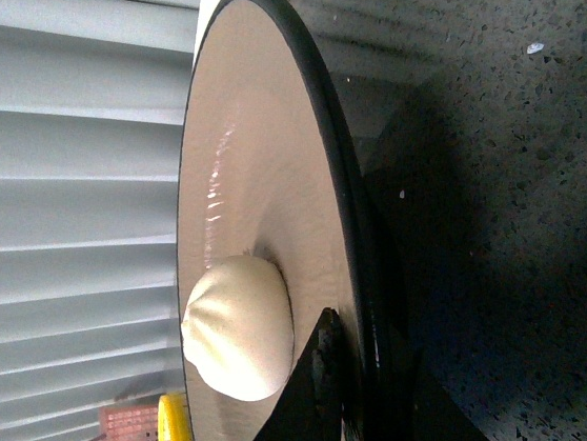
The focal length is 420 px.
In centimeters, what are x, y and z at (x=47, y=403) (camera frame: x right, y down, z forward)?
(-67.0, 50.0, 114.4)

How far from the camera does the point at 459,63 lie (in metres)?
0.130

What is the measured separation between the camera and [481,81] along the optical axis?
0.401 feet

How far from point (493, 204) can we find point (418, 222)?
35 millimetres

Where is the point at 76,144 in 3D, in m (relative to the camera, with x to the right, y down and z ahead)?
(-0.314, -0.110, 0.613)

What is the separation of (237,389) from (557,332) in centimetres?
10.6

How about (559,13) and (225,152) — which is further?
(225,152)

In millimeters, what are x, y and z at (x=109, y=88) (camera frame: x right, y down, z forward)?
(-241, -173, 558)

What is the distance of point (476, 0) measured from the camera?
123 mm

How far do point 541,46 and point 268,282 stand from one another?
117 mm

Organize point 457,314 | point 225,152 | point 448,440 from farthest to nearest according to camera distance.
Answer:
point 225,152, point 457,314, point 448,440

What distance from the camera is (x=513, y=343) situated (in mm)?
113

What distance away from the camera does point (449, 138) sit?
135 millimetres

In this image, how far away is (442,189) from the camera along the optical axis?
13.9 cm

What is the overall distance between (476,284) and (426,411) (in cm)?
7.1

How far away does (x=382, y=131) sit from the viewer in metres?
0.170

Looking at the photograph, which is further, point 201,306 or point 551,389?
point 201,306

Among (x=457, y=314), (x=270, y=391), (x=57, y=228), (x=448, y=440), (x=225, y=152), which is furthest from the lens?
(x=57, y=228)

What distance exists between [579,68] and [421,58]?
60 mm

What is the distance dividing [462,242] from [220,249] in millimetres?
147

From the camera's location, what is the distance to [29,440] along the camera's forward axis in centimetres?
126.3

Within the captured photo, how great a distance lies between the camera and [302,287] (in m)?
0.154

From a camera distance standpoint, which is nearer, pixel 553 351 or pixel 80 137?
pixel 553 351
